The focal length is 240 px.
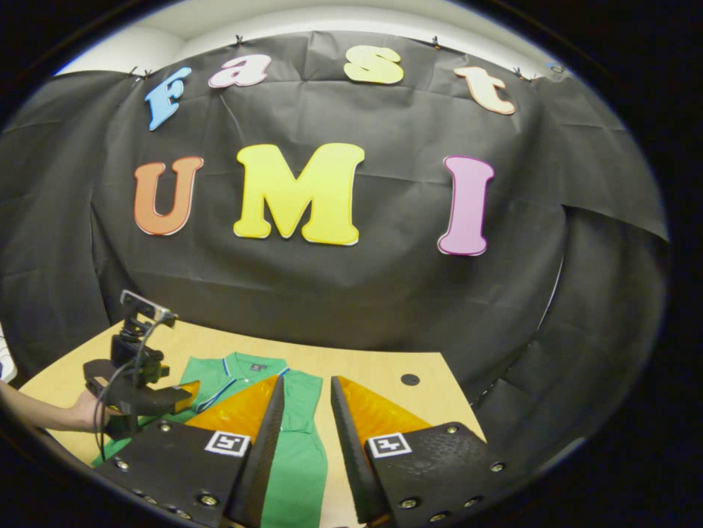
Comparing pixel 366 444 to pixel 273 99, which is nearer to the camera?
pixel 366 444

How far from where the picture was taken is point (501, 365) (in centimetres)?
71.2

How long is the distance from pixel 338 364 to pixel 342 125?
757 mm

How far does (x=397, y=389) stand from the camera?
51.9 cm

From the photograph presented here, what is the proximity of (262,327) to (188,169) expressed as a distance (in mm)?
619

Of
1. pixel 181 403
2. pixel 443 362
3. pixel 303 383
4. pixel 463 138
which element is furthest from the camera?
pixel 443 362

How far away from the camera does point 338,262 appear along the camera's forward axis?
626 mm

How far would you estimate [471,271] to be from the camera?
24.80 inches

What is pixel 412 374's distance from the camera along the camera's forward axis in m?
0.58

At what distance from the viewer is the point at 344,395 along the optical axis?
11.5cm

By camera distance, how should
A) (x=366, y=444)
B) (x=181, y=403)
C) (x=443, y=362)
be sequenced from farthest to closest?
(x=443, y=362)
(x=181, y=403)
(x=366, y=444)

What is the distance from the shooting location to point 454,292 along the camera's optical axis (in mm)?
648

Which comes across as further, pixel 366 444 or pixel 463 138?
pixel 463 138

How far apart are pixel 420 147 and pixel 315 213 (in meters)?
0.37

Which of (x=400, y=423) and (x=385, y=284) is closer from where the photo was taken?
(x=400, y=423)

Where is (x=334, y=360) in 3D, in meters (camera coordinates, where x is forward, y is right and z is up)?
(0.624, -0.041, -0.310)

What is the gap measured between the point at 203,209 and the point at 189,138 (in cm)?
30.4

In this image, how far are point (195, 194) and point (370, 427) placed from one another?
75.7 centimetres

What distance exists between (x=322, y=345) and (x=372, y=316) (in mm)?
191

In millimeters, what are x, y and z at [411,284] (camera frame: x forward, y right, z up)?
(640, 167, -61)

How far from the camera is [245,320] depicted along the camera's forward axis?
0.67 meters

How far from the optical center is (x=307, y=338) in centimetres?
69.0

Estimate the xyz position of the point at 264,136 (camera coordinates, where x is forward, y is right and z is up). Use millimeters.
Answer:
(562, -232, 422)
